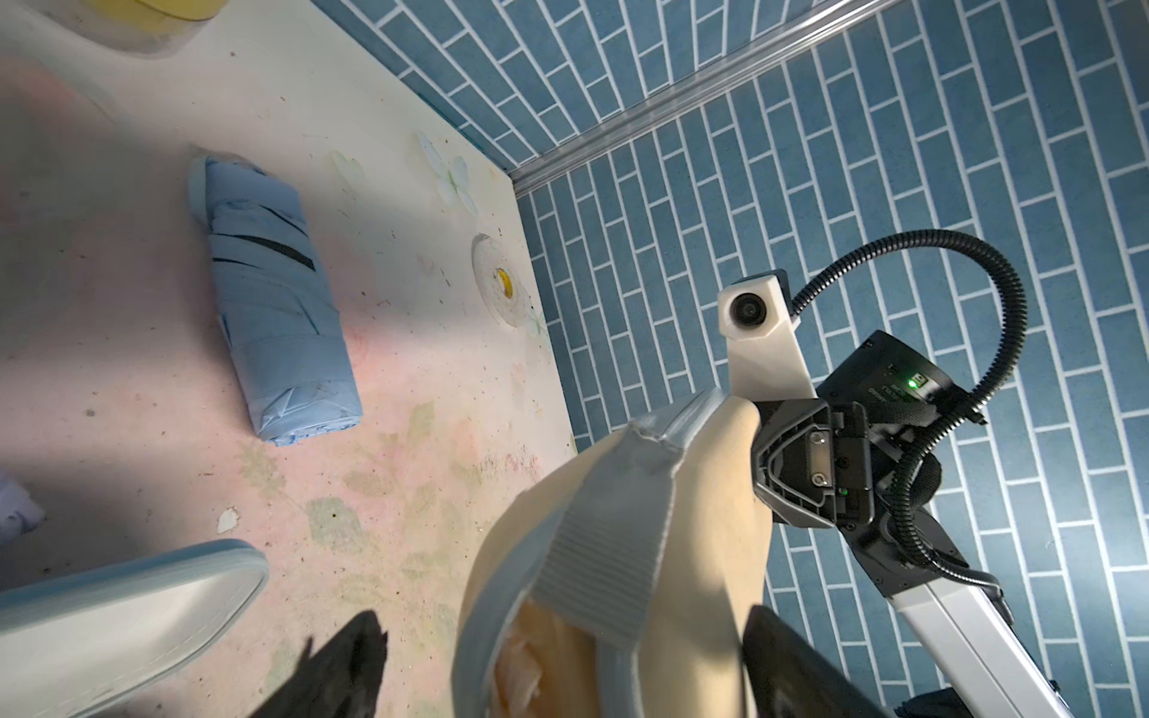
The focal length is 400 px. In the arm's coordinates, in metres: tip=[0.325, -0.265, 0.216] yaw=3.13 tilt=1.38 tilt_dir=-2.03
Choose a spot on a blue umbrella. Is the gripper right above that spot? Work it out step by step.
Blue umbrella: at (280, 311)
Where the gripper would land: (105, 648)
Gap right in the image ≈ -0.014 m, ignoring height (the point only appears right of the landing spot because of the viewpoint)
Gap up in the image ≈ 0.153 m
Image right, in the arm's axes = (cos(yaw), sin(yaw)) = (cos(3.13), sin(3.13)) = (-1.000, 0.012)
Image up, in the arm's axes = (-sin(yaw), cos(yaw)) = (-0.012, -1.000)
Move = gap right * image right + gap up * image up = -0.014 * (-1.000, 0.012) + 0.153 * (-0.012, -1.000) = (0.012, -0.153) m
Goal = tip + move = (0.325, -0.265) + (0.012, -0.153) = (0.337, -0.418) m
Distance to move = sqrt(0.012^2 + (-0.153)^2) = 0.153 m
Lined up (within 0.02 m)? 0.153 >= 0.02, so no
